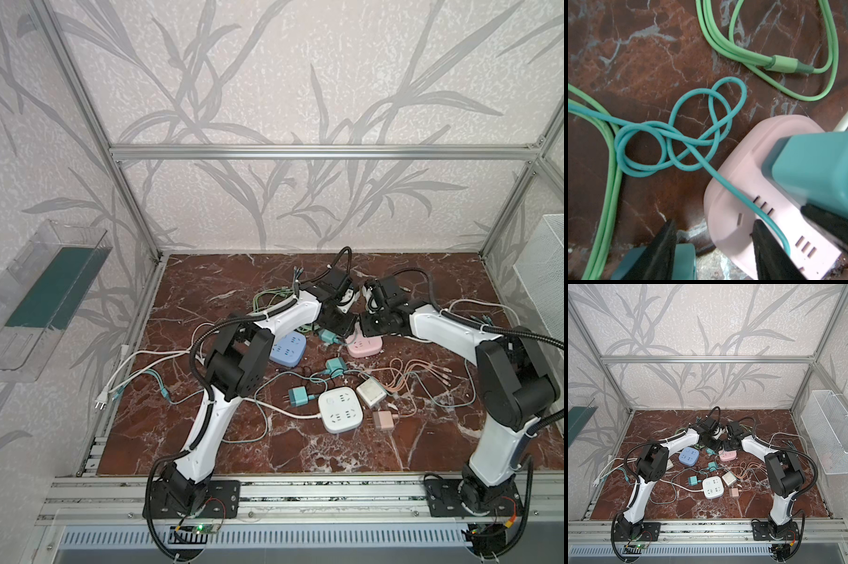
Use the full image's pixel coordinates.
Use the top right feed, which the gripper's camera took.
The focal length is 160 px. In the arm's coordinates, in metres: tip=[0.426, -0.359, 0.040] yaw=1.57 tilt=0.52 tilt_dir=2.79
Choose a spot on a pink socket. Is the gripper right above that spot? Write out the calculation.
Pink socket: pixel (724, 208)
Spot straight below the gripper: (713, 229)
Offset right in the image ≈ 0.006 m
Offset up in the image ≈ 0.013 m
Image right, in the arm's axes = (cos(yaw), sin(yaw)) = (cos(1.57), sin(1.57)) = (0.001, 1.000)
Image up, in the arm's axes = (-sin(yaw), cos(yaw)) = (-1.000, 0.001)
Move = offset right · image right + offset up · image up = 0.006 · (0.001, 1.000) + 0.013 · (-1.000, 0.001) = (-0.013, 0.006) m
Target = tip + move = (0.426, -0.359) + (-0.013, 0.006) = (0.413, -0.353) m
Length of the move = √((-0.013)² + 0.006²) = 0.014 m
Lined up (within 0.02 m)? 0.014 < 0.02, so yes
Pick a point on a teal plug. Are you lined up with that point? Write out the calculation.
Teal plug: pixel (826, 174)
Spot straight below the gripper: (713, 229)
Offset right in the image ≈ 0.031 m
Offset up in the image ≈ 0.038 m
Image right, in the arm's axes = (cos(yaw), sin(yaw)) = (cos(1.57), sin(1.57)) = (0.001, 1.000)
Image up, in the arm's axes = (-sin(yaw), cos(yaw)) = (-1.000, 0.001)
Move = offset right · image right + offset up · image up = 0.031 · (0.001, 1.000) + 0.038 · (-1.000, 0.001) = (-0.038, 0.031) m
Target = tip + move = (0.426, -0.359) + (-0.038, 0.031) = (0.388, -0.328) m
Length of the move = √((-0.038)² + 0.031²) = 0.049 m
Lined up (within 0.02 m)? 0.049 ≥ 0.02, so no
